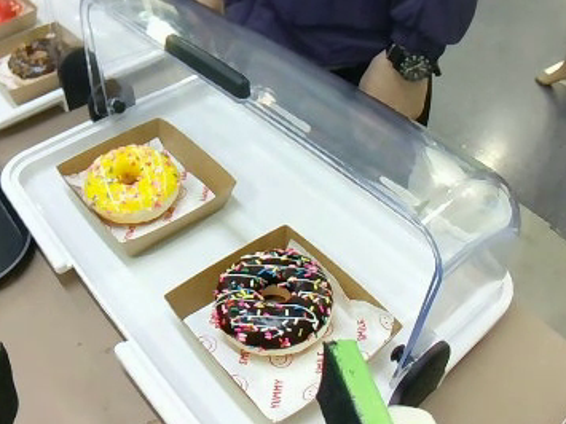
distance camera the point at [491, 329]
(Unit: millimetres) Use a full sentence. Relative to the camera, the point at [491, 329] sits at a depth of 472 mm.
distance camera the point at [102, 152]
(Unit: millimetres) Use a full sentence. Relative to the camera, the point at [102, 152] sits at a depth of 585 mm.
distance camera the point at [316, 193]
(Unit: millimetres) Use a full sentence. Relative to the camera, the point at [316, 193] sits at a depth of 579 mm.
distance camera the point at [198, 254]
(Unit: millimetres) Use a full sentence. Relative to the camera, the point at [198, 254] sits at a depth of 518 mm.
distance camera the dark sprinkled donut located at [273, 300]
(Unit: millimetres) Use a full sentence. Relative to the camera, the dark sprinkled donut located at [273, 300] sits at a depth of 437 mm.
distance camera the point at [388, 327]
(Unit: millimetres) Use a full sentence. Relative to the camera, the point at [388, 327] sits at a depth of 435 mm.
